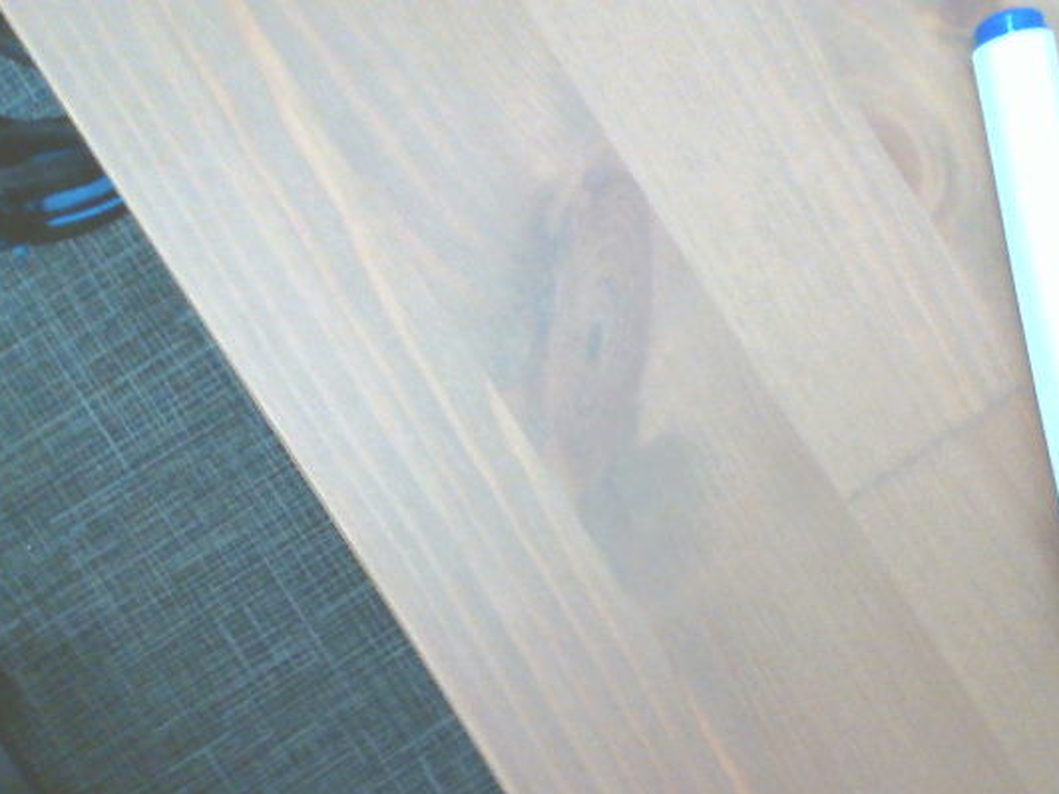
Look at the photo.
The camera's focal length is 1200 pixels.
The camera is 237 mm above the table.
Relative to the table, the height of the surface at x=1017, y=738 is 0 mm.
